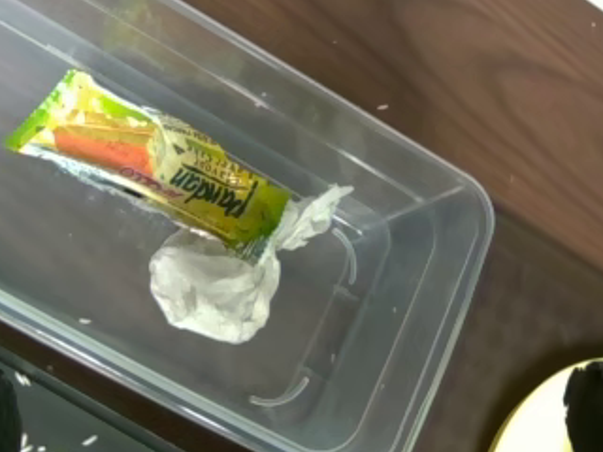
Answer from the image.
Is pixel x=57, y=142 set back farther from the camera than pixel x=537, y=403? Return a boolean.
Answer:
false
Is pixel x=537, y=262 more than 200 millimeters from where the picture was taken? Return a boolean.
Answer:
true
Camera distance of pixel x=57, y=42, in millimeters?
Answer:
313 millimeters
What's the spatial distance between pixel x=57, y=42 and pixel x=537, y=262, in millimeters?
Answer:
305 millimeters
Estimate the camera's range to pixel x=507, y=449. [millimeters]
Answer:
344 millimeters
